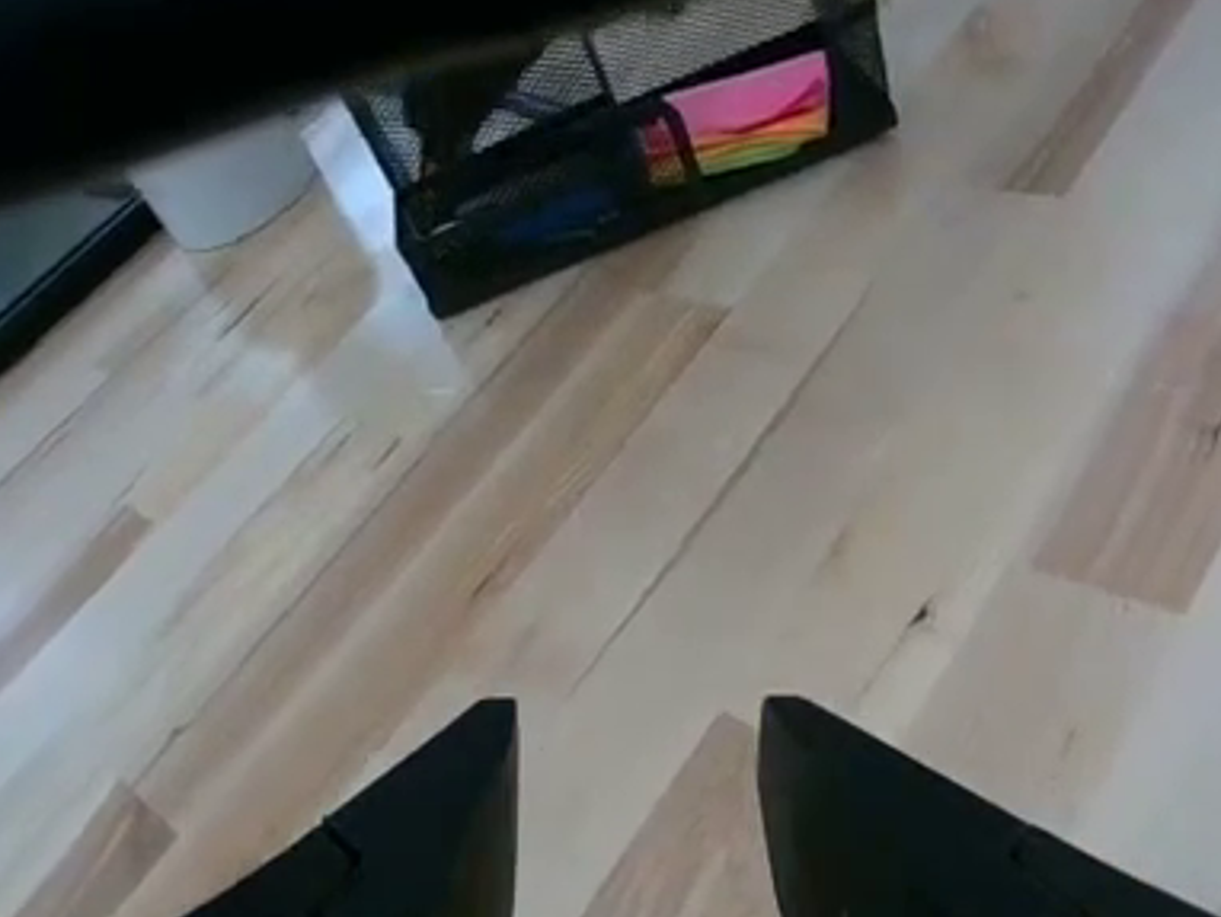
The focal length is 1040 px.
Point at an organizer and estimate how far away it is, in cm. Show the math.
Position in the image: (548, 145)
Edge pixels: (398, 204), (880, 44)
Size in pixels = √((880 - 398)² + (204 - 44)²) = 508 px
True size ≈ 20.6 cm
Depth = focal length · true size / size in pixels = 1040 · 20.6 / 508 = 42.2 cm
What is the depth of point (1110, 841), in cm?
22.6
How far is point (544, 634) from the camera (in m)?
0.32
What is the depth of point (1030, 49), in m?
0.42
